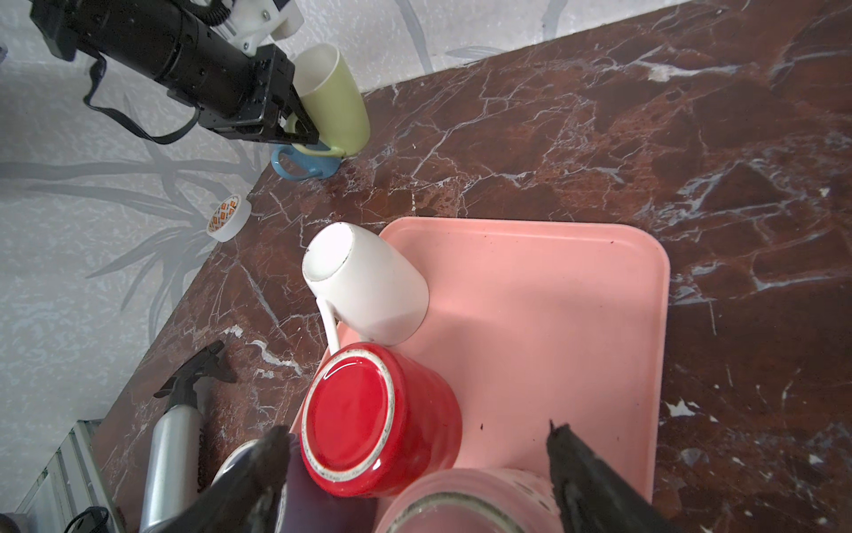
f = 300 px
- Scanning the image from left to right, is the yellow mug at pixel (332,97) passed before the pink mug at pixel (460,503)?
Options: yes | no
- yes
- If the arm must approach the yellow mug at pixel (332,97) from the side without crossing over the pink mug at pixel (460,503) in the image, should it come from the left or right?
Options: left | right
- left
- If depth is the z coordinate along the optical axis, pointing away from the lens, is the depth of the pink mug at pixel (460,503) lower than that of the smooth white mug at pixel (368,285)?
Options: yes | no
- yes
